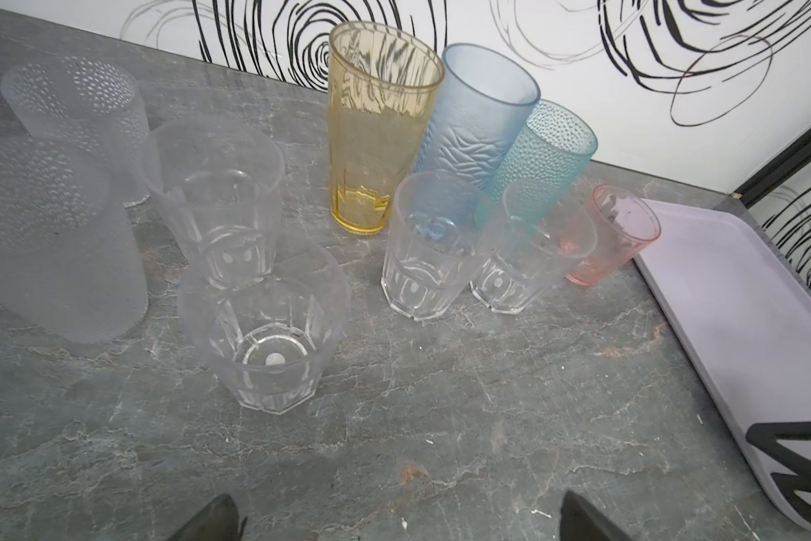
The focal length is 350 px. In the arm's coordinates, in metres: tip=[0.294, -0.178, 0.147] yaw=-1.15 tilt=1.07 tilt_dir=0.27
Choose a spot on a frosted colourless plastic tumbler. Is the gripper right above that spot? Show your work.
Frosted colourless plastic tumbler: pixel (17, 215)
Spot straight below the gripper: (333, 539)
Gap right in the picture: about -0.205 m
Gap up in the picture: about 0.147 m
Picture right, in the arm's axes = (cos(yaw), sin(yaw)) = (cos(-1.15), sin(-1.15)) = (0.408, -0.913)
Picture up, in the arm's axes = (-sin(yaw), cos(yaw)) = (0.913, 0.408)
Move = gap right * picture right + gap up * picture up = -0.205 * (0.408, -0.913) + 0.147 * (0.913, 0.408) = (0.051, 0.247) m
New position = tip + move = (0.294, -0.178) + (0.051, 0.247) = (0.345, 0.069) m
Length of the move = sqrt(0.051^2 + 0.247^2) = 0.252 m
Lined up (within 0.02 m)? 0.252 >= 0.02, so no
